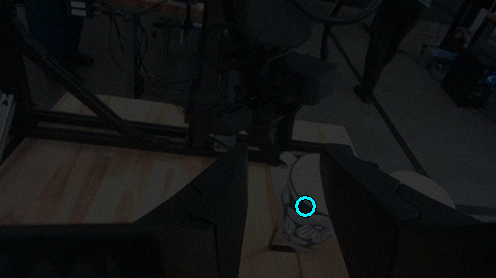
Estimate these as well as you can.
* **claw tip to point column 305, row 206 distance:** 24.3cm
